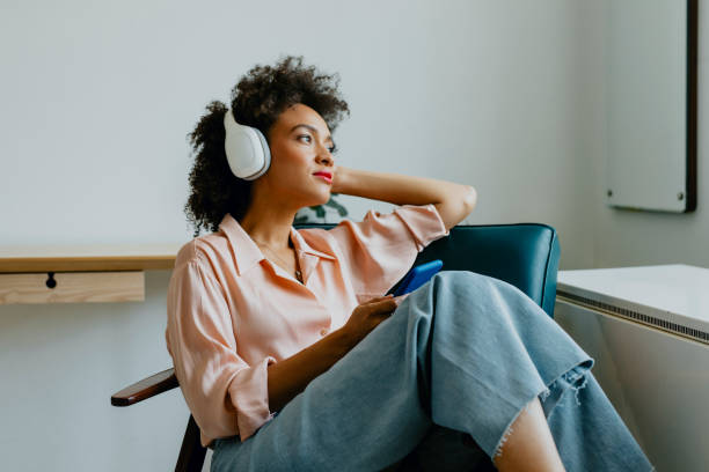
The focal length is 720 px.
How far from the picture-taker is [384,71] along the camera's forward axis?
91.4 inches

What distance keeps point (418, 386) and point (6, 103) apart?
5.41ft

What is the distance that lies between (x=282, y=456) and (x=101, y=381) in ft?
4.43

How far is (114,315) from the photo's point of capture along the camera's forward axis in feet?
7.28

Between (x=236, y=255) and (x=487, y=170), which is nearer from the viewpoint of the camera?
(x=236, y=255)

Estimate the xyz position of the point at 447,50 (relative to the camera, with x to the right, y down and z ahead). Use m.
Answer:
(0.31, -0.61, 2.37)

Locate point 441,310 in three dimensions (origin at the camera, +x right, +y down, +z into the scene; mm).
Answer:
(124, 106, 1026)

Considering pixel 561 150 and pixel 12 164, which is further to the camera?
pixel 561 150

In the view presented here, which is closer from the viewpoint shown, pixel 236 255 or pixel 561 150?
pixel 236 255

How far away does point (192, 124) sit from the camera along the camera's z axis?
2.20m

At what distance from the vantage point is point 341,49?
7.49 ft

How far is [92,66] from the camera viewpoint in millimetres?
2129

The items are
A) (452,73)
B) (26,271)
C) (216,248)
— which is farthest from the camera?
(452,73)

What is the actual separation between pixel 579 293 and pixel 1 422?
1709 mm

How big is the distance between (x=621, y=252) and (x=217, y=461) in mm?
1700

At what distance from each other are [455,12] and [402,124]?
411mm

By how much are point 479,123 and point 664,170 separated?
596 mm

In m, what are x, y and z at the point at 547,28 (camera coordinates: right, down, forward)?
(0.65, -0.70, 2.45)

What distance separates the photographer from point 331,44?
228cm

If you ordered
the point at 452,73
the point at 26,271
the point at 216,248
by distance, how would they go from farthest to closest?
the point at 452,73, the point at 26,271, the point at 216,248

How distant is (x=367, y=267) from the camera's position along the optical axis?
5.10ft

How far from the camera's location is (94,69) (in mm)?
2129

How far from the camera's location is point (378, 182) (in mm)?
1666
